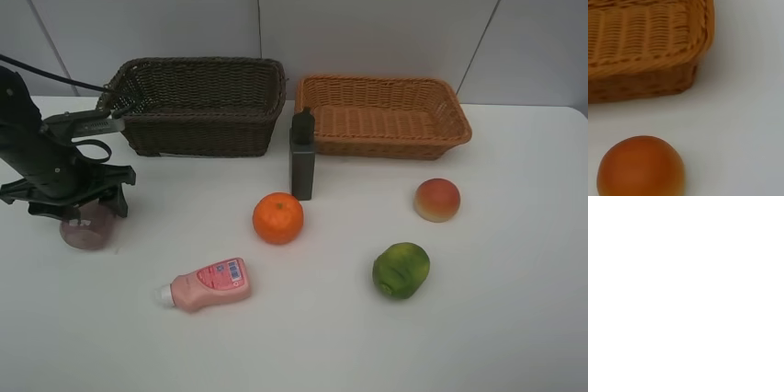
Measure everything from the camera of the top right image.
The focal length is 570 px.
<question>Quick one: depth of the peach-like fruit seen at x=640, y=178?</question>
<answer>16.8 inches</answer>
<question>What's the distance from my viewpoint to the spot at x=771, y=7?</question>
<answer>24.4 inches</answer>
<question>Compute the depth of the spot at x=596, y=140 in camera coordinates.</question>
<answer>20.7 inches</answer>
